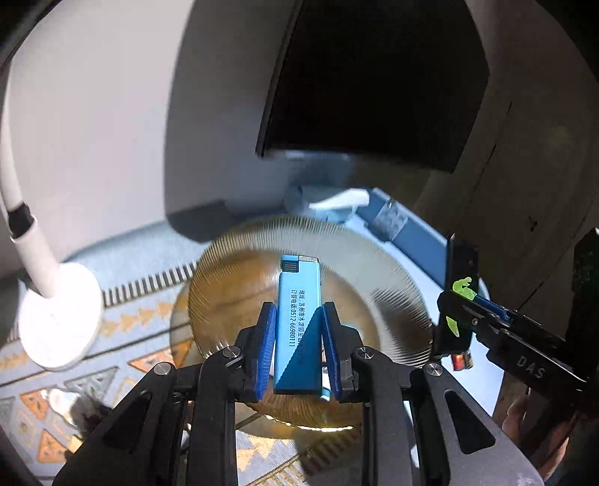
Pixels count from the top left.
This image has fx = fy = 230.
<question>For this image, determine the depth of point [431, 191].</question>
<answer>Approximately 1.080 m.</answer>
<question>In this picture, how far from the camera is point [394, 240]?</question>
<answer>Approximately 0.478 m.</answer>
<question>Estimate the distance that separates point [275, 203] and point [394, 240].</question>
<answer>Close to 0.270 m.</answer>
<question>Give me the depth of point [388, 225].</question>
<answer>Maybe 0.475 m.</answer>
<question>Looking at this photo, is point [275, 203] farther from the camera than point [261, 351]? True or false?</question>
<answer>true</answer>
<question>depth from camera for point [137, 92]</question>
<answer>Around 0.171 m.</answer>
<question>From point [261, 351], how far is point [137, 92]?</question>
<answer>Roughly 0.294 m.</answer>
